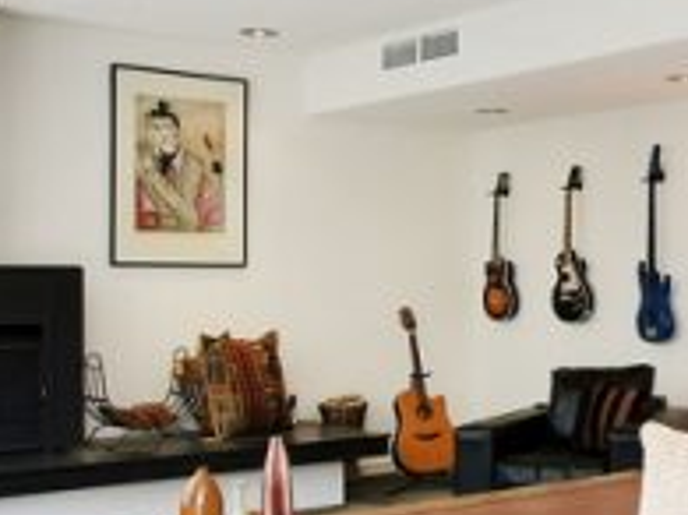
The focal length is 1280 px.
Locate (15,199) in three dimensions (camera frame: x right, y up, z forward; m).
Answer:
(-1.44, 0.26, 6.54)

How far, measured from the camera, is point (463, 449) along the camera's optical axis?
585 centimetres

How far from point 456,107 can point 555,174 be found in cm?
72

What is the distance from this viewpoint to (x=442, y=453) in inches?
266

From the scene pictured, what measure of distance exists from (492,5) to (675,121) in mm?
1196

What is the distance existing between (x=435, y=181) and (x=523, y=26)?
2.13 meters

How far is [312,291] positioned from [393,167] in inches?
34.8

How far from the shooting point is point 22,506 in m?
5.86

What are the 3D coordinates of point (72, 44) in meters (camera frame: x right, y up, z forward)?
(-1.22, 1.01, 6.68)

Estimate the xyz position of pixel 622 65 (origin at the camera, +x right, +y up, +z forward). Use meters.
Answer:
(1.19, 0.83, 5.40)

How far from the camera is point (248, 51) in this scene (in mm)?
7119

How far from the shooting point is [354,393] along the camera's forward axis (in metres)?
7.35

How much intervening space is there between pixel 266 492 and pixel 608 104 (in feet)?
13.1

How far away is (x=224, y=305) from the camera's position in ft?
23.0

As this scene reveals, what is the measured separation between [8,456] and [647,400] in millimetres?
2793

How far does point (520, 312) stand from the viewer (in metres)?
7.35

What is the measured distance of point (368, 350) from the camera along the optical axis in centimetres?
742

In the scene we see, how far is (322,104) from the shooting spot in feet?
23.5
